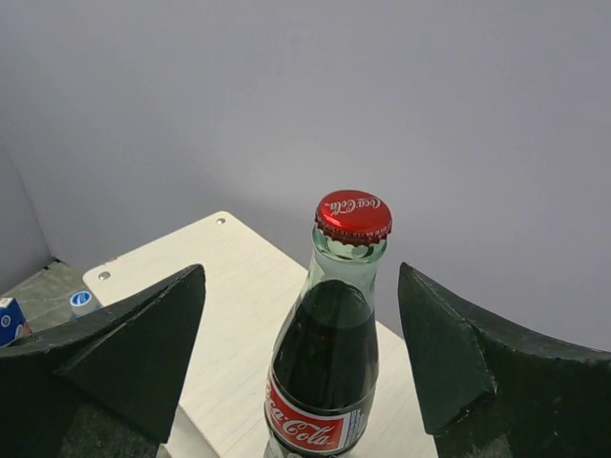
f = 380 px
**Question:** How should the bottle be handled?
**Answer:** Grip it firmly but gently around the body and keep it upright, since it is glass and could break if dropped.

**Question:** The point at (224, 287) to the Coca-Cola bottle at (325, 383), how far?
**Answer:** About 27.8 centimetres apart.

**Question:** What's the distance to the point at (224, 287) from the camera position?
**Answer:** 42.3 centimetres, roughly.

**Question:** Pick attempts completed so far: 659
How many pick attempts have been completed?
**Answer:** 659 pick attempts

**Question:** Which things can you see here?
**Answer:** A glass Coca-Cola bottle, a pale board, two dark gripper fingers, a plain grey wall and some small partly hidden items at the left.

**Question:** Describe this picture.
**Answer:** A sealed glass bottle of cola stands upright between two black gripper fingers, with a pale flat surface and a grey wall behind it.

